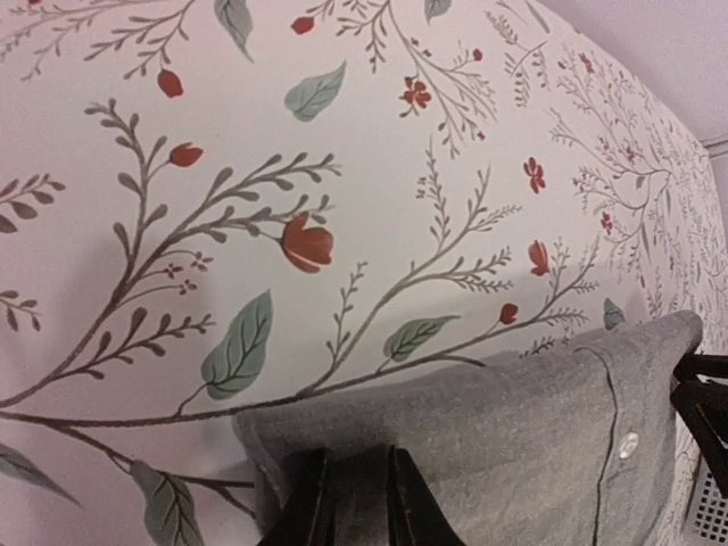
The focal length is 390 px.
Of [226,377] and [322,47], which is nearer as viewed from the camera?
[226,377]

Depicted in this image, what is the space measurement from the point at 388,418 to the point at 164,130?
99 millimetres

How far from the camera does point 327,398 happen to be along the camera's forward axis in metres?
0.11

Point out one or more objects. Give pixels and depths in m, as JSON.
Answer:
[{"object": "grey cloth", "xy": [512, 444], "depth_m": 0.112}]

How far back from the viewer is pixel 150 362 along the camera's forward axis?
0.280 feet

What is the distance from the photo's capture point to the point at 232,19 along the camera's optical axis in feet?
0.34

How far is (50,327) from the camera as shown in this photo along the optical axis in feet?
0.24

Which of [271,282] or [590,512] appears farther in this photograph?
[590,512]

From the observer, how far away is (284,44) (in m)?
0.11

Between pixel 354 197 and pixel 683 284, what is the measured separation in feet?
1.12

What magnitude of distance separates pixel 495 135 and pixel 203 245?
0.414ft

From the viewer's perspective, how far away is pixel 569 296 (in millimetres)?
168

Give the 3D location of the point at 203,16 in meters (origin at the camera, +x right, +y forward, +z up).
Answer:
(-0.050, 0.099, 0.080)

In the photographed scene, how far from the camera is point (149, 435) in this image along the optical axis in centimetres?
8.2

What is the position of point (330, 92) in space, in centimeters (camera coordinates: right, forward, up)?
(-1.0, 11.8, 5.7)

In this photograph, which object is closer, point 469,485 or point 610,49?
point 469,485

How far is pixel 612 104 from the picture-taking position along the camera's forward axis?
9.20 inches

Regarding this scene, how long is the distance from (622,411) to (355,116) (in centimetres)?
16.7
